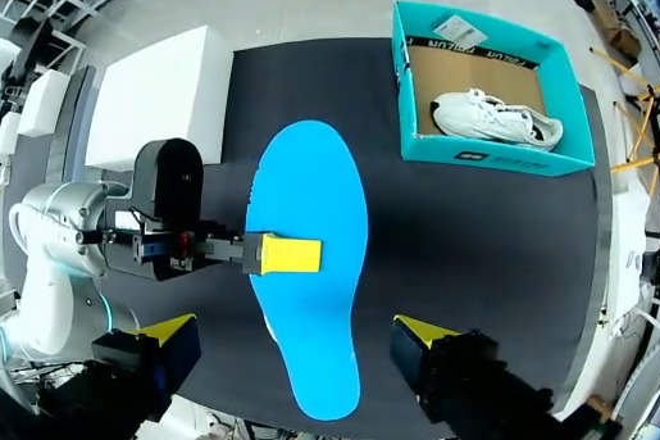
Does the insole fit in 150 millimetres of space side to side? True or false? True
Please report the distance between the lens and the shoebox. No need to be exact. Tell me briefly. The shoebox sits about 475 millimetres away.
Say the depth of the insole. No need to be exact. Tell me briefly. I'd say 185 millimetres.
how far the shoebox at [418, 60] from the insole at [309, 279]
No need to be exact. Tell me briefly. Just about 556 millimetres.
